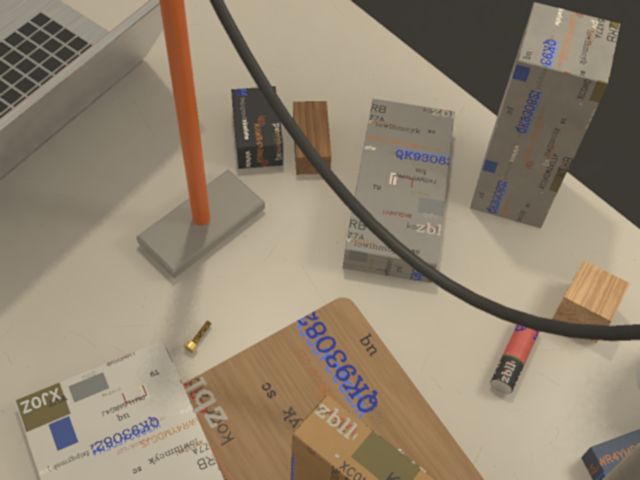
narrower than 5.5 cm, the box near (544, 112)? Yes or no?
Answer: no
So how far away from us is the block near (591, 297) in this picture? In centimetres, please. Just the number.
Answer: 78.4
Find the distance between the box near (544, 112) and the camera. In centimetres, please. Just the number.
Answer: 74.2
